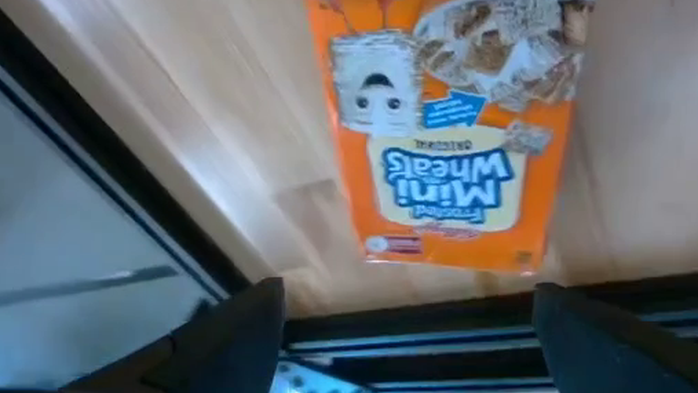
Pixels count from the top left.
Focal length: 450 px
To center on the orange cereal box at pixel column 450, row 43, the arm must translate right.
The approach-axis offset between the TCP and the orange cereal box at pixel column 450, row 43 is 0.04 metres.
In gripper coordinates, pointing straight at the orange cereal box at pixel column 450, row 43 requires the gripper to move up.
